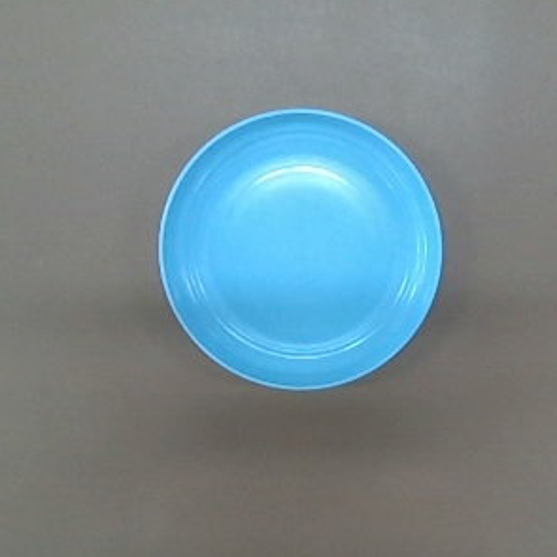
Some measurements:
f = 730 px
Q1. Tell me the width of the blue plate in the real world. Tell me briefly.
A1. Best guess: 0.197 m.

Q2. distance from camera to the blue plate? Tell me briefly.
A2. The depth is 0.526 m.

